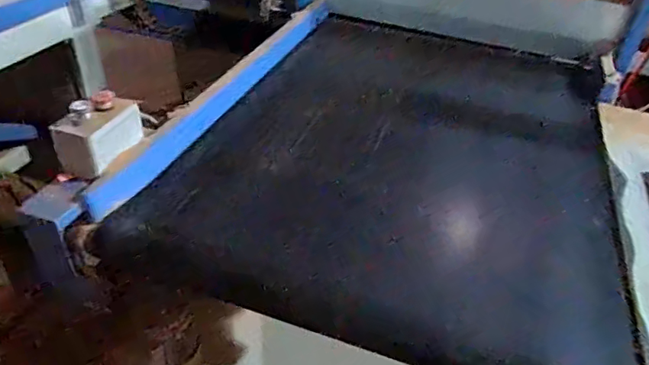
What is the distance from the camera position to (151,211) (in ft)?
3.316

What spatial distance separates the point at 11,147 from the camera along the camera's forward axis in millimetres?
1747

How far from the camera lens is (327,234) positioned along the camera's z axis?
1022mm

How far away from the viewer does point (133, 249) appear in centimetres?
102.0

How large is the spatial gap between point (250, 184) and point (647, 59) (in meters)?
1.094

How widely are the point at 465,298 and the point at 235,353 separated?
641 mm

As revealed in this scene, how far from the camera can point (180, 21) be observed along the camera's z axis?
2481 millimetres

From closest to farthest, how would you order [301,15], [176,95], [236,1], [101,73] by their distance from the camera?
1. [301,15]
2. [101,73]
3. [236,1]
4. [176,95]

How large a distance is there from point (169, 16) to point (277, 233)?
6.095 ft

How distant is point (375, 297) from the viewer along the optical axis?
1.026 m

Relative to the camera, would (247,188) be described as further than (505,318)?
Yes

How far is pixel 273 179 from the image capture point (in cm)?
102.9

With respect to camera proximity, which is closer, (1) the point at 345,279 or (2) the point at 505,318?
(2) the point at 505,318

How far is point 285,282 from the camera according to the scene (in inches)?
41.72

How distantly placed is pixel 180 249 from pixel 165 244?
32mm

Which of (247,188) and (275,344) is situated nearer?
(247,188)

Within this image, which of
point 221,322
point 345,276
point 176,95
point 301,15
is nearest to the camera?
point 345,276

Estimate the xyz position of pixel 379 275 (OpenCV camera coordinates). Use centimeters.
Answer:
(11.3, 18.9, 101.3)

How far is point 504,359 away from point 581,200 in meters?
0.314

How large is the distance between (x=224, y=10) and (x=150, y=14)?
1.215ft

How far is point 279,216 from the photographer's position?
3.397ft

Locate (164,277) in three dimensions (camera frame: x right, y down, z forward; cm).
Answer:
(-33.4, 19.8, 103.7)

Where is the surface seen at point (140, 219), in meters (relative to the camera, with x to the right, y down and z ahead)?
(-0.373, 0.075, 1.008)
